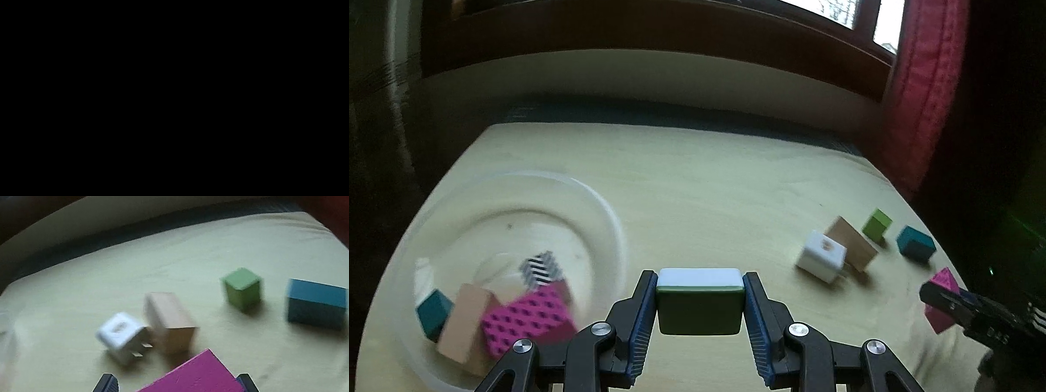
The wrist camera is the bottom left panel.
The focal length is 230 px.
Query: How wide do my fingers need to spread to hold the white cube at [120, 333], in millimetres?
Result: Roughly 39 mm
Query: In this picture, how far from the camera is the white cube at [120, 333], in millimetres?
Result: Roughly 188 mm
